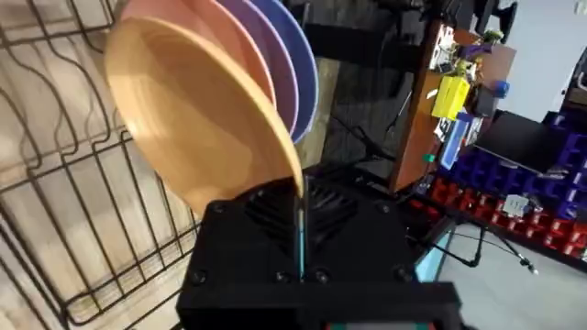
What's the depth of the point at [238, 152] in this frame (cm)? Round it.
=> 23 cm.
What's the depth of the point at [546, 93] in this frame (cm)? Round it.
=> 252 cm.
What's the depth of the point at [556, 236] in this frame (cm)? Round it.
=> 254 cm.
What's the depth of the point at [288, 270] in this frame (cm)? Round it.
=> 12 cm.
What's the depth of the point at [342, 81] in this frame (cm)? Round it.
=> 192 cm.
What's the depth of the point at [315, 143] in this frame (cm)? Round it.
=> 196 cm.
